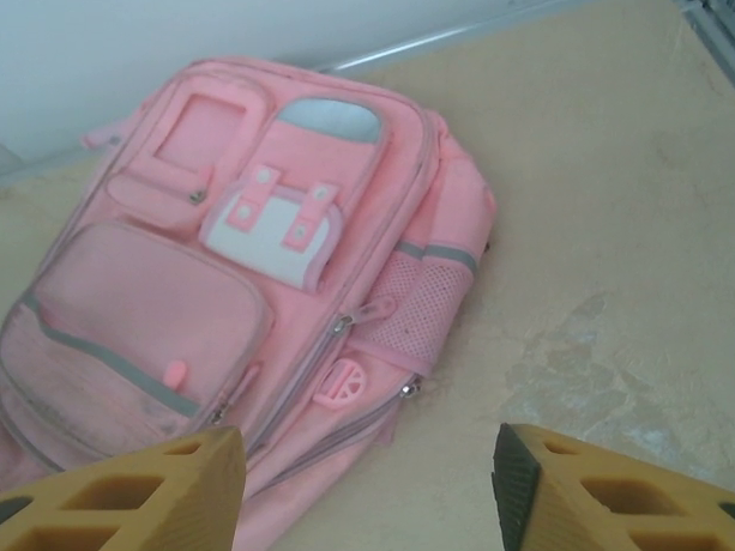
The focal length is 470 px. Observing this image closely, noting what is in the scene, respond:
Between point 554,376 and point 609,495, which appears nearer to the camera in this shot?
point 609,495

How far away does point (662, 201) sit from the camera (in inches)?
13.75

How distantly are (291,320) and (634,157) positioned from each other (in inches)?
11.84

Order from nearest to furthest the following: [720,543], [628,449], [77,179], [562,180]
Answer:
[720,543] → [628,449] → [562,180] → [77,179]

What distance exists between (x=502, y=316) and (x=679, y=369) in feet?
0.378

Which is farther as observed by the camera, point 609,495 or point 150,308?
point 150,308

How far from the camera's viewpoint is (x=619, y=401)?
0.294 m

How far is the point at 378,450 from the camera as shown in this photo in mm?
322

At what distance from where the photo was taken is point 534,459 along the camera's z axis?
7.5 centimetres

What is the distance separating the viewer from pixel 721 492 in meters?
0.066

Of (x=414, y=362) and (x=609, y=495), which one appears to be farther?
(x=414, y=362)

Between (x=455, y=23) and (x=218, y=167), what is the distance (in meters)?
0.339

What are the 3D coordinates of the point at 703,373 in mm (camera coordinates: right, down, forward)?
(212, 62, 289)

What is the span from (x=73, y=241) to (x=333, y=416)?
0.278 meters

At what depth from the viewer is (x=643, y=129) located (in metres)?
0.383

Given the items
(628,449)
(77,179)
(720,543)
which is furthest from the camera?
(77,179)

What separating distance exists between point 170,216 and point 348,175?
0.508 feet

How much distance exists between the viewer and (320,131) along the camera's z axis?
371 mm

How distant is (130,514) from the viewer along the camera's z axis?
6.1 centimetres

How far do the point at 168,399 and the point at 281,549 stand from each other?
125mm

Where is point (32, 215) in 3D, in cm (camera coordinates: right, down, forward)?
(-39.4, -7.1, 55.2)

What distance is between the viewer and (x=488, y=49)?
476 mm

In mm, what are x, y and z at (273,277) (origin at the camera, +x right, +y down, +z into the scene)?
(-66, 1, 330)
